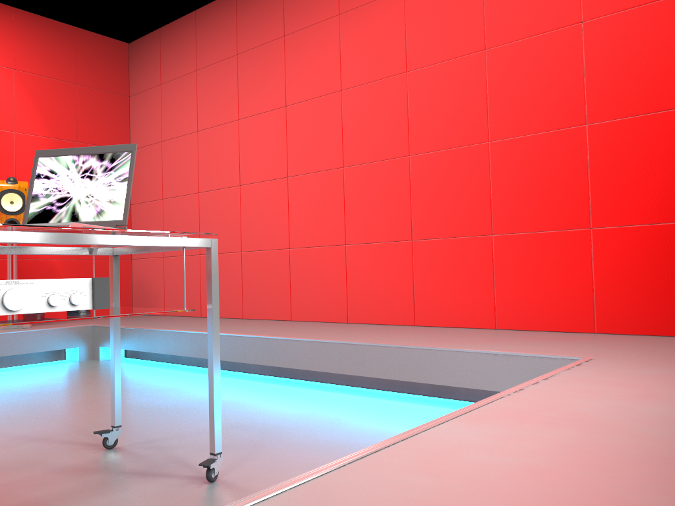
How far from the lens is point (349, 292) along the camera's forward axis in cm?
372

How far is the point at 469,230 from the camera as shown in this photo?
3.19 meters

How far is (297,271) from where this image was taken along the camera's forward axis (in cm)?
401

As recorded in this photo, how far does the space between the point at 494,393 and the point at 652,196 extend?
1.14 meters

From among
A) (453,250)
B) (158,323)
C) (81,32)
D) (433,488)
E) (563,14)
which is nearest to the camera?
(433,488)

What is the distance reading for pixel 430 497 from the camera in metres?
0.82

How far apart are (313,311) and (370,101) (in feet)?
4.62

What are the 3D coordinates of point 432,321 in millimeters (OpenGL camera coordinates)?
(543, -393, -3331)

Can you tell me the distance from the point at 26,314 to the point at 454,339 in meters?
1.79

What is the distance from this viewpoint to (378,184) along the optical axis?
3584 mm

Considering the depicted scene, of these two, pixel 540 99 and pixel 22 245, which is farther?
pixel 22 245

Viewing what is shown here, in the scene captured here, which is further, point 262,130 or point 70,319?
point 262,130

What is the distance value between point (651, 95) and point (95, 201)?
7.80 feet

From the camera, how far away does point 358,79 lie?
12.1 ft

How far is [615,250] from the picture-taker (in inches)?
107

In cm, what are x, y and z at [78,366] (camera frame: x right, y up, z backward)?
(-172, -75, -387)

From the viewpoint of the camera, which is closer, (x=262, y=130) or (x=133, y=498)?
(x=133, y=498)

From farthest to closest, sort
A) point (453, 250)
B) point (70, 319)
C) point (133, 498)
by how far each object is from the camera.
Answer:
point (453, 250), point (133, 498), point (70, 319)

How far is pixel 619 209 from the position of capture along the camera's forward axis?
271cm

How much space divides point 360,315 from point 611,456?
2705mm

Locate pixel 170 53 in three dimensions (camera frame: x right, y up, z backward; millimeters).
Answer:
(-1424, 1704, -4980)

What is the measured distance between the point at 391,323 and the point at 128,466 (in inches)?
78.5

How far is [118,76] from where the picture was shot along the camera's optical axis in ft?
17.4
